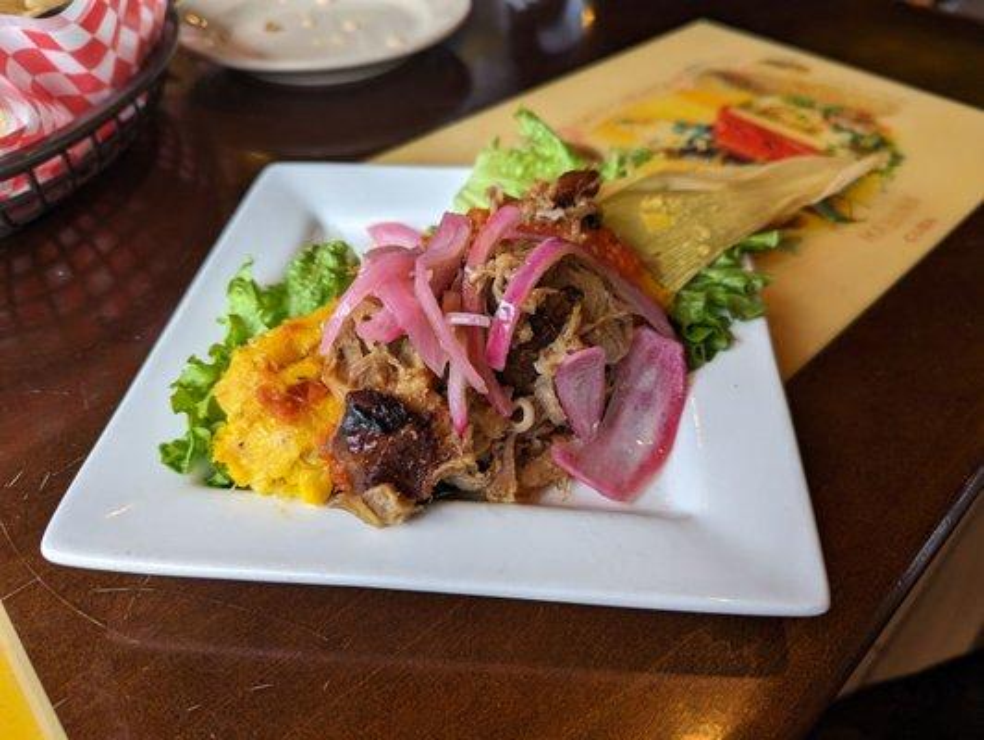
The span of the charred pork bit at [385, 446] from edge to edge is 3.5 centimeters.
Out of the white square plate and the corn husk wrapper, closest to the camera is the white square plate.
